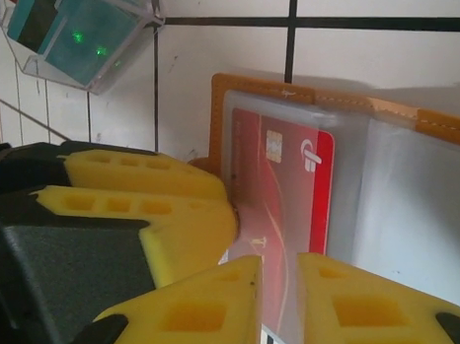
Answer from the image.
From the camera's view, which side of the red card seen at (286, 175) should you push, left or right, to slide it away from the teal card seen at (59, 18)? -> Left.
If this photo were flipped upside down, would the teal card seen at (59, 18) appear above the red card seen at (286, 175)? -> No.
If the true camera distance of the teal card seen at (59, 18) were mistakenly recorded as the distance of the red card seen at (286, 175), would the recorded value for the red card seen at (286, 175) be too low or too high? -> Too high.
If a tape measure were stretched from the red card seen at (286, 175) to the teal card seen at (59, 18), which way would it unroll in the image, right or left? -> Left.
